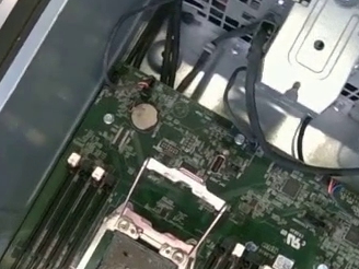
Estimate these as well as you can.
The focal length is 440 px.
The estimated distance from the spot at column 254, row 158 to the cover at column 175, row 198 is 6.7 centimetres.
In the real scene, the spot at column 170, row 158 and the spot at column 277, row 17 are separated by 12.3 centimetres, point to point.
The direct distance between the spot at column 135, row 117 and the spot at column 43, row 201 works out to 9.4 centimetres.
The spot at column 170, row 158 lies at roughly 32.9 centimetres from the camera.
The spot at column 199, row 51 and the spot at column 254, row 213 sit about 13.7 centimetres from each other.
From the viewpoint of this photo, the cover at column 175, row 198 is 32.4 centimetres away.
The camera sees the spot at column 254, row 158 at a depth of 33.1 centimetres.
